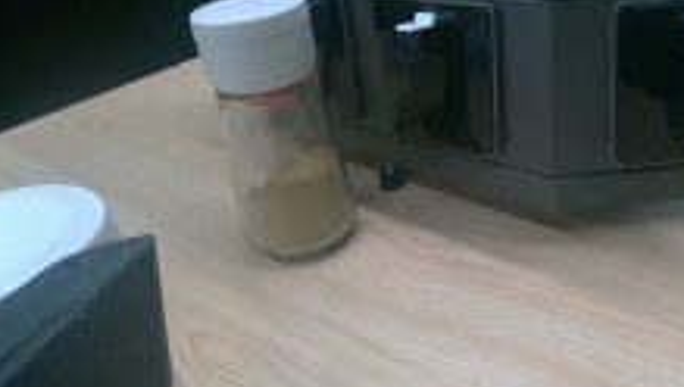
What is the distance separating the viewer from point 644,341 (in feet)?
0.945

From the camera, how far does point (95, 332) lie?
0.264 feet

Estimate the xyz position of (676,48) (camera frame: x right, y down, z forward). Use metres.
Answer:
(0.158, -0.069, 0.306)

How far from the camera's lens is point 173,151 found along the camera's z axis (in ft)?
1.912

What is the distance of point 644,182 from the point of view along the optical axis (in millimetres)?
345

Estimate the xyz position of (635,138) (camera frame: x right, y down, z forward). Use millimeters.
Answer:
(149, -28, 330)

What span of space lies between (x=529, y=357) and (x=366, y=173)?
0.218m

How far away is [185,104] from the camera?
2.245 ft

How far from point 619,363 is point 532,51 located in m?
0.152

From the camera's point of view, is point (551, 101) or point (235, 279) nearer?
point (551, 101)

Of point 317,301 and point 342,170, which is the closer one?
point 317,301

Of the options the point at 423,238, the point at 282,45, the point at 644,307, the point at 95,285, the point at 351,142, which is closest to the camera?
the point at 95,285

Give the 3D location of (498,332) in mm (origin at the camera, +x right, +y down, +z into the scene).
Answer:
(74, 66, 314)

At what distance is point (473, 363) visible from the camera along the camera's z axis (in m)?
0.299

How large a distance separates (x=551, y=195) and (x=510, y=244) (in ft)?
0.130

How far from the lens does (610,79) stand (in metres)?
0.318

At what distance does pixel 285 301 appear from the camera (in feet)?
1.218

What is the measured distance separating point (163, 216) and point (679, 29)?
345 mm

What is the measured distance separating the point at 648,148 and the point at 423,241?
0.444ft

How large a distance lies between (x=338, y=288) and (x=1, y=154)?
1.357ft

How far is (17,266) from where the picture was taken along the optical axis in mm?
162

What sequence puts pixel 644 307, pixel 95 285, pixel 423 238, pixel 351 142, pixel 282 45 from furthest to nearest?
1. pixel 351 142
2. pixel 423 238
3. pixel 282 45
4. pixel 644 307
5. pixel 95 285

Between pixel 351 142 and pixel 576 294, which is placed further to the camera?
pixel 351 142
